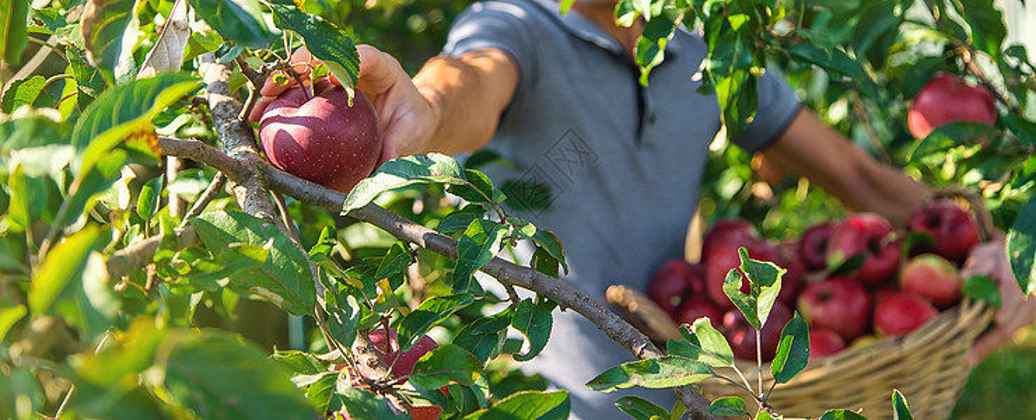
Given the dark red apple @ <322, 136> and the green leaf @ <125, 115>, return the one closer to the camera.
the green leaf

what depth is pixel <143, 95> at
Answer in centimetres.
roughly 53 centimetres

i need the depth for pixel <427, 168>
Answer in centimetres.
roughly 66 centimetres

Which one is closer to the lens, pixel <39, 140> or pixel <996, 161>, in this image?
pixel <39, 140>

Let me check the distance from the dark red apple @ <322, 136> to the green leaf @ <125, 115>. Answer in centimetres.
roughly 22 centimetres

